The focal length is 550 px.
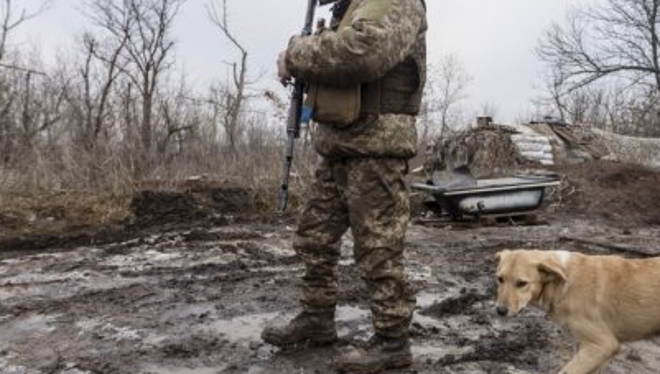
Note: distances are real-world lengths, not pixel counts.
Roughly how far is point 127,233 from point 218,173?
4446mm

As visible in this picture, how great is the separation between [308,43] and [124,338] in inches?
96.1

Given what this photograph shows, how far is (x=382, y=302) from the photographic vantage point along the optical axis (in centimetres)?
313

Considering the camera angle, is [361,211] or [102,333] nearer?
[361,211]

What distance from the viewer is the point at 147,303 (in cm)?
481

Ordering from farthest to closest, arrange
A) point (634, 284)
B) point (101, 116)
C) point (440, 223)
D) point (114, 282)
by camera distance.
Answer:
point (101, 116), point (440, 223), point (114, 282), point (634, 284)

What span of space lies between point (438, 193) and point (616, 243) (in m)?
2.72

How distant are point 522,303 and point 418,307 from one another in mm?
1834

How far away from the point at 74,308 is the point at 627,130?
1145 inches

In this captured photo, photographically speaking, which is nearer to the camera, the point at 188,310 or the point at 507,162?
the point at 188,310

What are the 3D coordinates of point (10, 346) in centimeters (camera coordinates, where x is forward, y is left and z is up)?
(387, 208, -105)

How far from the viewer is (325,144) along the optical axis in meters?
3.16

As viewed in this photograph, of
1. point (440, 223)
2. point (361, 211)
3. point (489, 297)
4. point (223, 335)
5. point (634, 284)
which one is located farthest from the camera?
point (440, 223)

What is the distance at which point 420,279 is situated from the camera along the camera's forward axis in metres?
5.39

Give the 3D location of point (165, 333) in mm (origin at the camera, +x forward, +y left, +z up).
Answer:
(4060, 1155, -1043)

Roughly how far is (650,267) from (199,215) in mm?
7906

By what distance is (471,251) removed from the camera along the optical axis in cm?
688

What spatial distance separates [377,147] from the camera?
3.00 metres

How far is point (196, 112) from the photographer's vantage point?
19.3 metres

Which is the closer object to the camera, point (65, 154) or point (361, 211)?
point (361, 211)

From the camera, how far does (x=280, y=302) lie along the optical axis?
15.6ft

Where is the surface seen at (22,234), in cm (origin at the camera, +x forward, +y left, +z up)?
(786, 406, -64)

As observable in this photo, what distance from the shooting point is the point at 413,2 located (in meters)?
2.96
